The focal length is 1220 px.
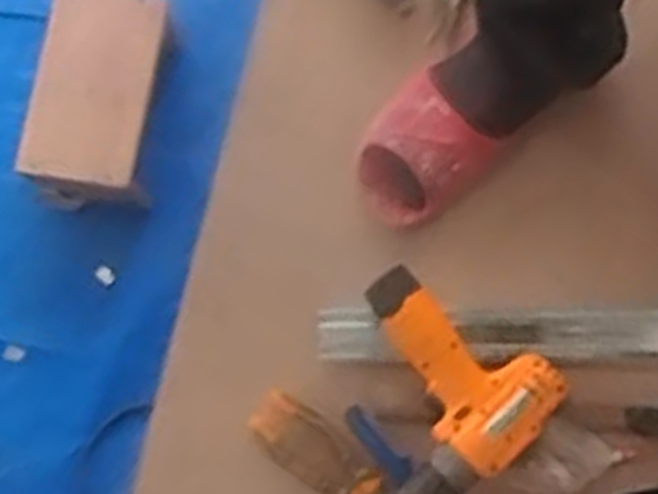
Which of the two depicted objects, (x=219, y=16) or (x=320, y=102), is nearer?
(x=320, y=102)

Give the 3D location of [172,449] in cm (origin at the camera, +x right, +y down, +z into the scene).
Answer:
(-14.4, 18.5, 114.4)

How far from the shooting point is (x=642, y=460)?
1.111 meters

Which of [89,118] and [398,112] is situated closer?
[398,112]

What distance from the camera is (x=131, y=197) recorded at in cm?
188.4

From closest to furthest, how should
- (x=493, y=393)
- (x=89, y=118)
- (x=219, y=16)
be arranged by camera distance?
(x=493, y=393) → (x=89, y=118) → (x=219, y=16)

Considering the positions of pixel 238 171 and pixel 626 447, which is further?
pixel 238 171

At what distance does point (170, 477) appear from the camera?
3.712 ft

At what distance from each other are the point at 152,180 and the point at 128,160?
16.8cm

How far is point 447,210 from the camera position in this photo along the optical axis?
118.7 centimetres

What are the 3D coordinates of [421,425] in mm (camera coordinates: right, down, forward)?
(84, 160, 1119)

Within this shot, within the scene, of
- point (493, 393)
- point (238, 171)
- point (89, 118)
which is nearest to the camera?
point (493, 393)

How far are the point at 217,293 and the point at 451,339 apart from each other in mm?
246

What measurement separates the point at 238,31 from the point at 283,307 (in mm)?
804

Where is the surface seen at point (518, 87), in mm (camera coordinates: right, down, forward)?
(180, -152, 1146)

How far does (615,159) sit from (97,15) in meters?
0.880

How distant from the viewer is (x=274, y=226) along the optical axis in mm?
1231

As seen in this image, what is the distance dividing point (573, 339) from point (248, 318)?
0.312m

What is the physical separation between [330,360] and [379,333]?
57 mm

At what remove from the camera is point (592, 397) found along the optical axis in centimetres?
112.6

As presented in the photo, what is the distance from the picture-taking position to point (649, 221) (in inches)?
45.53

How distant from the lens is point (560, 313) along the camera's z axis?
1145mm

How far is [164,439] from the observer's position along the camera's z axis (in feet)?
3.767
